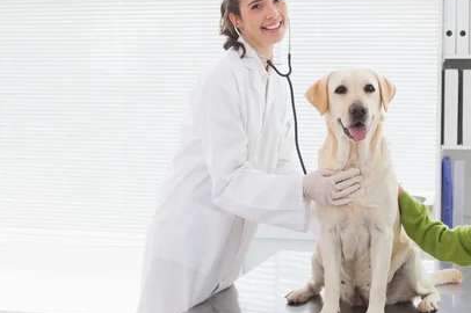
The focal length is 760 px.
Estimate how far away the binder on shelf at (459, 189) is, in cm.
313.9
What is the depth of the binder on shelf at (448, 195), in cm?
308.2
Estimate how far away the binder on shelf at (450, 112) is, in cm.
305.3
